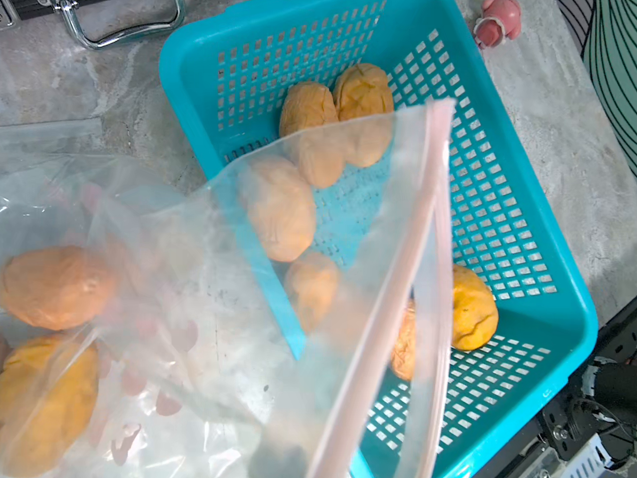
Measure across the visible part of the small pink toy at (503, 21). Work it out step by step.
Physical span ≈ 5.5 cm
Edge pixels: (476, 21), (520, 21)
Apparent span = 520 − 476 = 44 px
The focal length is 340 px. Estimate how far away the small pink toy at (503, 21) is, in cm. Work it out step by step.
Depth = focal length × physical span / apparent span = 340 × 5.5 / 44 = 42.5 cm
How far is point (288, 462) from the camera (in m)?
0.086
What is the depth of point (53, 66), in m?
0.299
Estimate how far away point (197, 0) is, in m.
0.343
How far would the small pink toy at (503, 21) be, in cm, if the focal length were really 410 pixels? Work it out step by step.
Depth = focal length × physical span / apparent span = 410 × 5.5 / 44 = 51.2 cm
